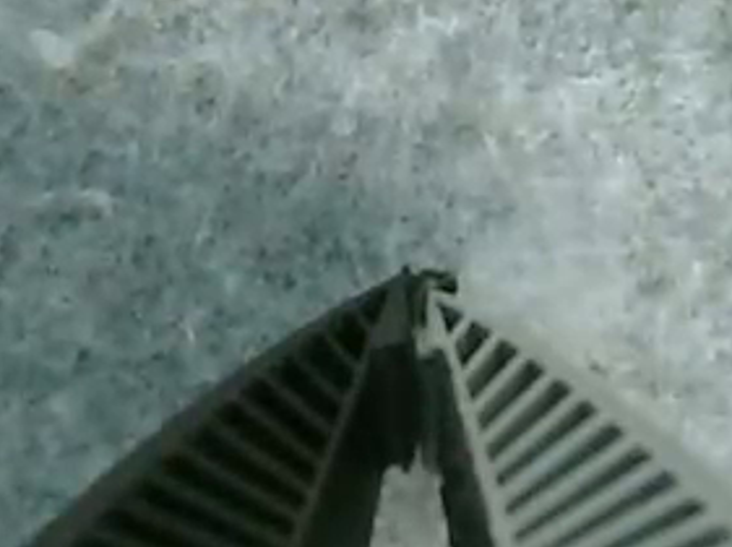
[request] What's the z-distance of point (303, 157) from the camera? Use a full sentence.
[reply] The camera sees point (303, 157) at a depth of 13.8 centimeters.
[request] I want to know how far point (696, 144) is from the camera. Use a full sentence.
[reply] Relative to the camera, point (696, 144) sits at a depth of 13.1 centimeters.
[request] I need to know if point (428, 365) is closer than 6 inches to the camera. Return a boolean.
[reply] true
